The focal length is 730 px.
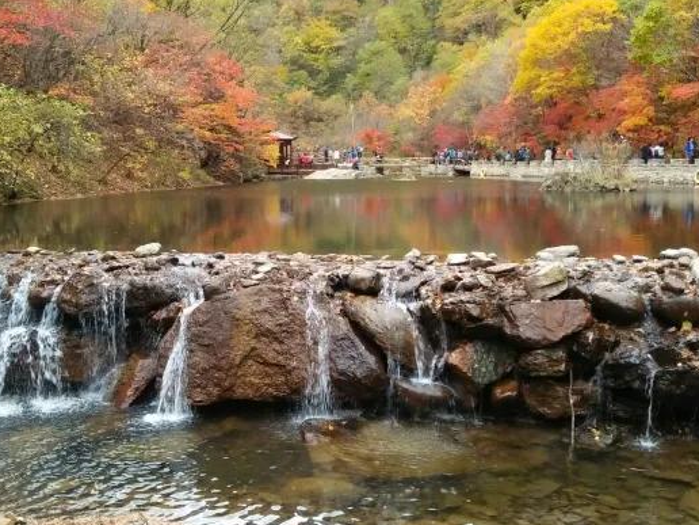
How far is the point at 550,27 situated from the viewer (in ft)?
127

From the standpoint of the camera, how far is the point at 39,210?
20.8 m

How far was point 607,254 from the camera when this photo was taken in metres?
12.7

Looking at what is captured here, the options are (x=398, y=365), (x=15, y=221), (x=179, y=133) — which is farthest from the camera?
(x=179, y=133)

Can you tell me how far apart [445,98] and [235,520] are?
2080 inches

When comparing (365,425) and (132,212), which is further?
(132,212)

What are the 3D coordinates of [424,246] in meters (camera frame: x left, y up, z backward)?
(-1.40, 0.31, -13.93)

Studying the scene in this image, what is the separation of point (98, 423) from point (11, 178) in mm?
17483

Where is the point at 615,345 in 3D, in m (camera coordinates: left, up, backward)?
(-2.56, -0.79, -7.34)

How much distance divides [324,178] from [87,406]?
127ft

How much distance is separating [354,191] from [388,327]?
23278 mm

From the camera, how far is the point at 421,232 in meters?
16.1

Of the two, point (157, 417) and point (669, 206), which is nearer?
point (157, 417)

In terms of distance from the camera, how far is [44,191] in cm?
2551

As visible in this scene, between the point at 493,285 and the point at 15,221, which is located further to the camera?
the point at 15,221

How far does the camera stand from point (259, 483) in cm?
574

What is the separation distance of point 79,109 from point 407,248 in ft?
49.6

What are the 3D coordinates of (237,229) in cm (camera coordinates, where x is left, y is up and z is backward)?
(253, 74, -1648)

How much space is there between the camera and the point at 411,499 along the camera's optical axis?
5.48 m

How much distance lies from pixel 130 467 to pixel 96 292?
9.64ft

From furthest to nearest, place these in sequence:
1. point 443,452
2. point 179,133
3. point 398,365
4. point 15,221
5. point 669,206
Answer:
point 179,133, point 669,206, point 15,221, point 398,365, point 443,452

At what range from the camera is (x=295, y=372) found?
753 cm

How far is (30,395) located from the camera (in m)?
8.04
